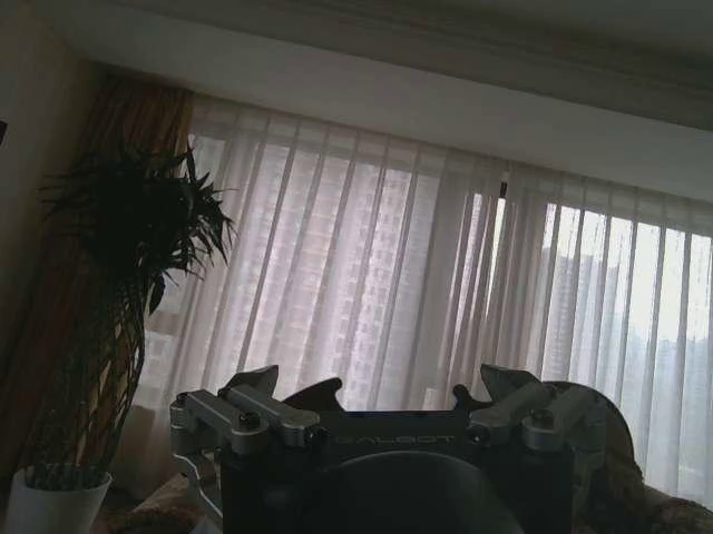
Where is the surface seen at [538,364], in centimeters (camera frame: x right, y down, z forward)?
(105.6, 54.2, 256.1)

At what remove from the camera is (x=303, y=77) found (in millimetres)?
2098

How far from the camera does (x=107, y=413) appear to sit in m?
2.16

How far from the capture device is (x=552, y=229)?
272.7cm

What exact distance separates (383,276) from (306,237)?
0.51 metres

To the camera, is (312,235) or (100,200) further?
(312,235)

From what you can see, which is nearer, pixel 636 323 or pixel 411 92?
pixel 411 92

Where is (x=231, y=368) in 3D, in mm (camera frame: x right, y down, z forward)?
(-701, 536, 2423)

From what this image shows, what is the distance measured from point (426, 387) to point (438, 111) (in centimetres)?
149.3

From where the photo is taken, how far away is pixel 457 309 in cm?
258.4

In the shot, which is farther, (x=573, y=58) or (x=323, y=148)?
(x=323, y=148)

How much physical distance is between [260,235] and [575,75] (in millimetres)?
1784

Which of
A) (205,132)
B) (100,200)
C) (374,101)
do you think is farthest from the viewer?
(205,132)

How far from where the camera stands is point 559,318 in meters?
2.63

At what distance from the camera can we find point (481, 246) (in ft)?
8.72

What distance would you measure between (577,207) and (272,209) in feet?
6.23

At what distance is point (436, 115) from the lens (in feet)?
7.22

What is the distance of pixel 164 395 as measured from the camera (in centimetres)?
242.4

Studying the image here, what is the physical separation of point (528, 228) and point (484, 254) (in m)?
0.35

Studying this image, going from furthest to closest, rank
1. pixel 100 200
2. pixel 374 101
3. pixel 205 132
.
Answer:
1. pixel 205 132
2. pixel 374 101
3. pixel 100 200

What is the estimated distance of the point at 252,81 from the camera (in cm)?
224.8

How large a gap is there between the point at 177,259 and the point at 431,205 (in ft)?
4.89

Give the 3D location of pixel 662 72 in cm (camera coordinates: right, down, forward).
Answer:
(128.1, -84.0, 183.5)
